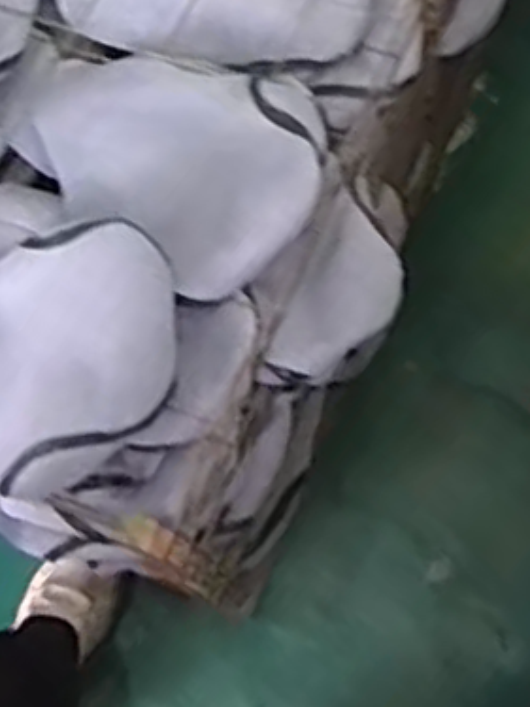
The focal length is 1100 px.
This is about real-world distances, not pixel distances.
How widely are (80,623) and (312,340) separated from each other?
0.495m

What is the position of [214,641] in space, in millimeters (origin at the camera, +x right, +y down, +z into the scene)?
(-55, 330, 1327)

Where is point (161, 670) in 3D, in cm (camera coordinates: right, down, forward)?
(-11.5, 36.0, 132.8)

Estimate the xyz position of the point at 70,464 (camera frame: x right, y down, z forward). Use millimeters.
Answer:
(-142, 80, 849)

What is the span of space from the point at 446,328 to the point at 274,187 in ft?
1.780

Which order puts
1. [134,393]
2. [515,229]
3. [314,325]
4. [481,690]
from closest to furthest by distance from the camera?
[134,393] < [314,325] < [481,690] < [515,229]

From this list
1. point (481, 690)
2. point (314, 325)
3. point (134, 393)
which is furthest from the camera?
point (481, 690)

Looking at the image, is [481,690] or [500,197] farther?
[500,197]

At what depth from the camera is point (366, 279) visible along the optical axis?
3.197 feet

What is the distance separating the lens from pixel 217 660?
52.19 inches

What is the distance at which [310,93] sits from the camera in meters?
0.985

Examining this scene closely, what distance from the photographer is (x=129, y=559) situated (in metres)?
1.040

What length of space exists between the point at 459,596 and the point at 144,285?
2.144 feet

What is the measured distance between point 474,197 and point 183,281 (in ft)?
2.216

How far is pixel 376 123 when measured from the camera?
1.050 meters

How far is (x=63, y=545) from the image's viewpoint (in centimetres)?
98.2

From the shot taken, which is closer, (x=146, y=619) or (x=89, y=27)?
(x=89, y=27)

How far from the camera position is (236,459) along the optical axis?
966 millimetres

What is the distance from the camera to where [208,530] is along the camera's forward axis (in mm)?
959

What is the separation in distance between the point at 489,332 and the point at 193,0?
0.573 meters

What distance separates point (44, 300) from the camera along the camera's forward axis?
3.052 ft

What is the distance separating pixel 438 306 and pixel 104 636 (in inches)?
21.72

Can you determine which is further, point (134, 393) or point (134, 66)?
point (134, 66)
